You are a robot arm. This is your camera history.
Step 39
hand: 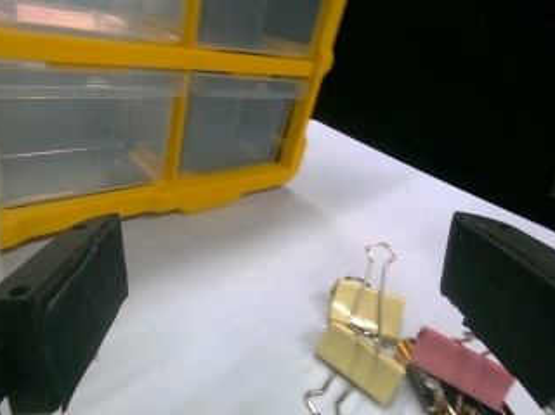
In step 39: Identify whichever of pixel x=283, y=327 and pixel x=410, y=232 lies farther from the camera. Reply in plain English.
From the camera's viewpoint, the farther of pixel x=283, y=327 and pixel x=410, y=232 is pixel x=410, y=232.
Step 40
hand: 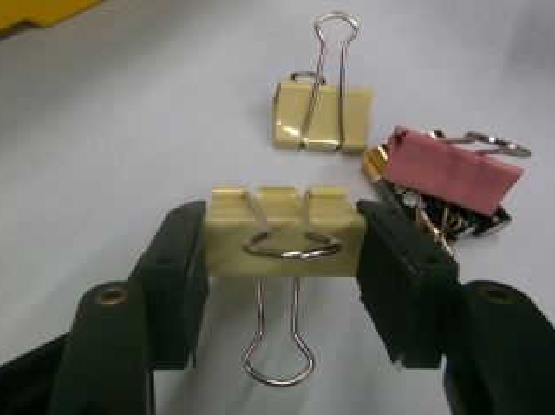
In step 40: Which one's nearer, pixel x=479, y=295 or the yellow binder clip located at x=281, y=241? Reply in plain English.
For pixel x=479, y=295 versus the yellow binder clip located at x=281, y=241, closer to the camera is pixel x=479, y=295.
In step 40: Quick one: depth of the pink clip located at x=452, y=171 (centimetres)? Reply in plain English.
The pink clip located at x=452, y=171 lies at roughly 13.9 cm from the camera.
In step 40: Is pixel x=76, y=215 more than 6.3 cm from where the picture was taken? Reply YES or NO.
YES.
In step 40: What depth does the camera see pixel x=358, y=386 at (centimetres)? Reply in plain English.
The camera sees pixel x=358, y=386 at a depth of 12.0 cm.
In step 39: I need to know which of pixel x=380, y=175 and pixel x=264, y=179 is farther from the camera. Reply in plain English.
Of pixel x=380, y=175 and pixel x=264, y=179, the more distant from the viewpoint is pixel x=380, y=175.
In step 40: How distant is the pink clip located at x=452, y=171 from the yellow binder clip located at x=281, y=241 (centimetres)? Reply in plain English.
The distance separating the yellow binder clip located at x=281, y=241 and the pink clip located at x=452, y=171 is roughly 7.9 cm.
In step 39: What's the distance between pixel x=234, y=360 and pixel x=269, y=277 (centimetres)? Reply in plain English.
The distance from pixel x=234, y=360 to pixel x=269, y=277 is 7.1 cm.
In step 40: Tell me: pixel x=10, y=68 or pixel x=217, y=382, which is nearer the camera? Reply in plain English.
Of pixel x=217, y=382 and pixel x=10, y=68, the one nearer the lens is pixel x=217, y=382.
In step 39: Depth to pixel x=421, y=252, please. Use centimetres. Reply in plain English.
Along the camera's viewing axis, pixel x=421, y=252 is 33.3 cm out.
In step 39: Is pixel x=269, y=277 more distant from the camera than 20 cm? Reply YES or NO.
YES.
